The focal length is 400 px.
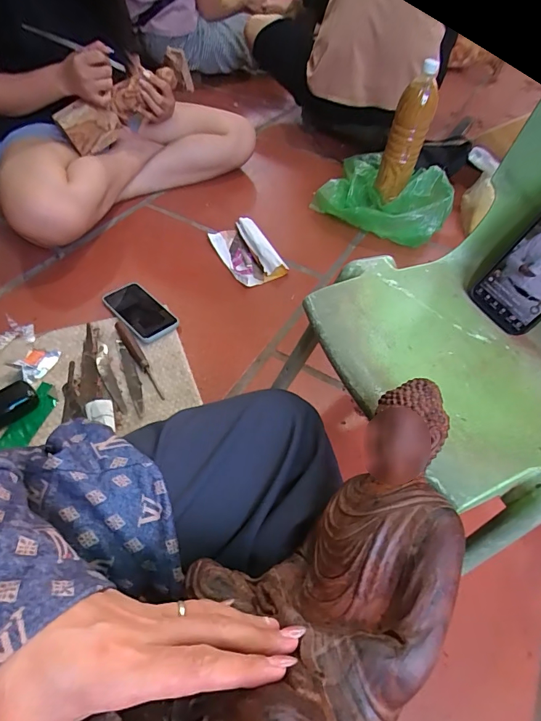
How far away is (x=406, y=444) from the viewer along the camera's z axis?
0.30 meters

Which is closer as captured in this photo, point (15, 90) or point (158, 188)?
point (15, 90)

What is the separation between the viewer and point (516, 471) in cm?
32.4

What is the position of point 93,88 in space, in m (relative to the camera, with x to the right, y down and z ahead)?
(-0.332, -0.510, 0.757)

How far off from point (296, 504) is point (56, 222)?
67.0cm

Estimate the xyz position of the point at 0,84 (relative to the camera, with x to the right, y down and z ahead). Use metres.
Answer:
(-0.530, -0.542, 0.795)

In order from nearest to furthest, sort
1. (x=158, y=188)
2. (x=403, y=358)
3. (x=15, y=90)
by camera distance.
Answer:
(x=403, y=358) → (x=15, y=90) → (x=158, y=188)

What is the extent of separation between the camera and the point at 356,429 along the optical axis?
2.081 ft

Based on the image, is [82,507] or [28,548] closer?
[28,548]

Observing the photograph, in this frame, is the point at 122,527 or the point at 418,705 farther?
the point at 418,705

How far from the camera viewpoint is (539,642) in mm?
470

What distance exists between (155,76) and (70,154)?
0.24m

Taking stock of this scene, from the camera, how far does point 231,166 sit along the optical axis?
1066 millimetres

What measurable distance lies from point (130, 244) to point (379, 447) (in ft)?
2.45

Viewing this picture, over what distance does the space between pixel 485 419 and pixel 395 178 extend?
77.0 cm

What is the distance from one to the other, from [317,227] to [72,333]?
0.61 meters

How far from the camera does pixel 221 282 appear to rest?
0.82 meters

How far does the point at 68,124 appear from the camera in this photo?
0.80m

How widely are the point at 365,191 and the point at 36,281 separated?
0.77 meters

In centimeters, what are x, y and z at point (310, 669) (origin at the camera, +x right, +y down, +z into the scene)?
(2.2, 16.8, 22.0)

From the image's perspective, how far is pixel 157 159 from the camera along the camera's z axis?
97.8 centimetres

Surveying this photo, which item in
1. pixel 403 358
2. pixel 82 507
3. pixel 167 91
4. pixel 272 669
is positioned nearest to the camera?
pixel 272 669

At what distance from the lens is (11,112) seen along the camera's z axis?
83.9cm
